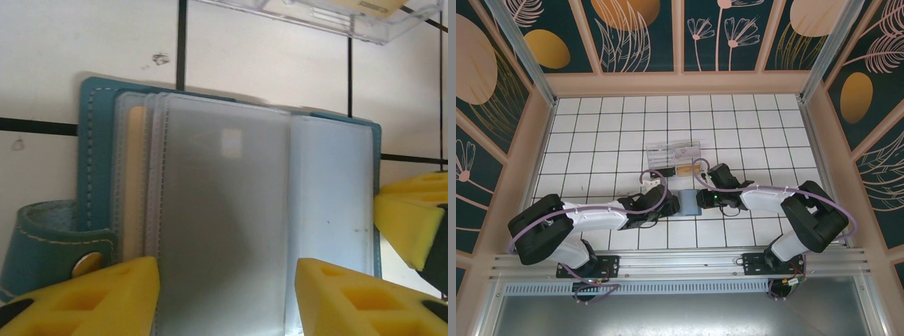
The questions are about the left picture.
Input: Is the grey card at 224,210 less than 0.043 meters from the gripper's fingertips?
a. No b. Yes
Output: b
